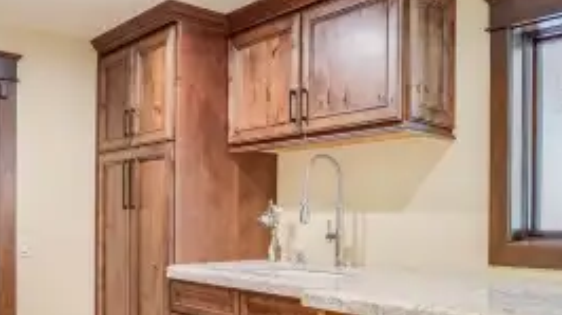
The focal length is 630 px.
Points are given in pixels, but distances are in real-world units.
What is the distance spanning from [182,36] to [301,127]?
81 centimetres

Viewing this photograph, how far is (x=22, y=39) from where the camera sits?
144 inches

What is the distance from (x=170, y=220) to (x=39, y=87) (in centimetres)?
113

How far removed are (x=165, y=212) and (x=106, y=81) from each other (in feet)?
3.28

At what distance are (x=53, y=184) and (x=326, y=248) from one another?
1.58 meters

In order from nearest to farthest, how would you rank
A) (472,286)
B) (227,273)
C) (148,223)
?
(472,286), (227,273), (148,223)

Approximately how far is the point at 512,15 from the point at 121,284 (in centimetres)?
241

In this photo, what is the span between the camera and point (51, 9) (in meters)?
3.37

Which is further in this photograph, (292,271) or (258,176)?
(258,176)

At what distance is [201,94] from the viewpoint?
322 centimetres

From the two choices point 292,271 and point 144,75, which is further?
point 144,75

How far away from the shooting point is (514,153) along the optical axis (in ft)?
7.46

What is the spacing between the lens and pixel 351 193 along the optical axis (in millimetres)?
2947

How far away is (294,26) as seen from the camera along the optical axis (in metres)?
2.86

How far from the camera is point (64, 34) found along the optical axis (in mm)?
3781

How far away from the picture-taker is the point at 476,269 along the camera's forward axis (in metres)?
2.32

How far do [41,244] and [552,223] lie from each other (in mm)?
2674

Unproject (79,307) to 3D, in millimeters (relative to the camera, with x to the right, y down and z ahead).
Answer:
(-1107, 857, 3699)

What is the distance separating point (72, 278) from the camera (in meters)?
3.69

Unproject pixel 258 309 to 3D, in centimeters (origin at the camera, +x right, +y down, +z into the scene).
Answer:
(-8, 59, 242)

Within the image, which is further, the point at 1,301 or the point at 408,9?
the point at 1,301

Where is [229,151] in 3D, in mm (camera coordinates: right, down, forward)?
(-241, -22, 3272)

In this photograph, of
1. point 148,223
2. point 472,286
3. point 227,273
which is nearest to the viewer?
point 472,286
